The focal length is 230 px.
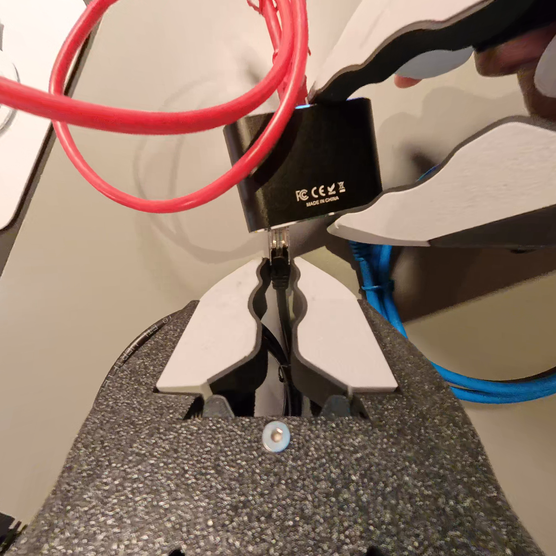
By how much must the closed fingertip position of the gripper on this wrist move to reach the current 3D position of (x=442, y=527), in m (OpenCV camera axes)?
(0.028, 0.051, -0.105)

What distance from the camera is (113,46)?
199 mm

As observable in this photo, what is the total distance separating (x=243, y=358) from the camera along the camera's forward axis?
70 millimetres

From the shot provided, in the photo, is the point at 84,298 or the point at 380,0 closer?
the point at 380,0

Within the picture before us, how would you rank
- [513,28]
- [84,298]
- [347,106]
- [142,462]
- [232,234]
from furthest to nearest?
1. [84,298]
2. [232,234]
3. [347,106]
4. [513,28]
5. [142,462]

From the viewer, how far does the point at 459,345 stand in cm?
14.2

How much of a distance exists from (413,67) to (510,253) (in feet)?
0.378

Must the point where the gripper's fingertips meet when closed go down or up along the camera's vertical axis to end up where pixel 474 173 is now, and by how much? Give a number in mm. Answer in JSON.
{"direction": "up", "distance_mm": 23}

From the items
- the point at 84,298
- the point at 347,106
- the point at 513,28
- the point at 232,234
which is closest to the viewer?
the point at 513,28

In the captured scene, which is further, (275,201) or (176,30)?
(176,30)

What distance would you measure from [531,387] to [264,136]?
18.7 cm

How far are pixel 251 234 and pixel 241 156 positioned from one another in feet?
0.228

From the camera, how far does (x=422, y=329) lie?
147 millimetres

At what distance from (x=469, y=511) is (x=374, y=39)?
0.131 metres

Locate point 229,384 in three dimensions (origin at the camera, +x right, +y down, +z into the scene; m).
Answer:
(-0.014, 0.030, 0.067)

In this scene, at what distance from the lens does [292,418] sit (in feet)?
0.174

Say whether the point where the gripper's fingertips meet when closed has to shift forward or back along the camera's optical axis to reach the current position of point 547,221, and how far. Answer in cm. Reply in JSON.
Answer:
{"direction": "back", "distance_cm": 7.9}

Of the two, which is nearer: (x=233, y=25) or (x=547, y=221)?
(x=547, y=221)

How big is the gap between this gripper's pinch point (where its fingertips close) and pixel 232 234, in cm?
5.1

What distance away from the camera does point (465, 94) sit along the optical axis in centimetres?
14.3

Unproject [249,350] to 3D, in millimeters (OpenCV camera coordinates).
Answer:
(-9, 23, 73)

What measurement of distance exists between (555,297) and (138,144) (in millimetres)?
304

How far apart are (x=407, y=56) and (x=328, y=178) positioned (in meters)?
0.049

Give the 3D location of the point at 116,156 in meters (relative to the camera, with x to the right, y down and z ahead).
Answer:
(-0.137, -0.103, 0.198)

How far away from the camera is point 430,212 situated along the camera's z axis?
3.36 inches

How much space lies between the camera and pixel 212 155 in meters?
0.179

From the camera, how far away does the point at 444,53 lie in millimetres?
95
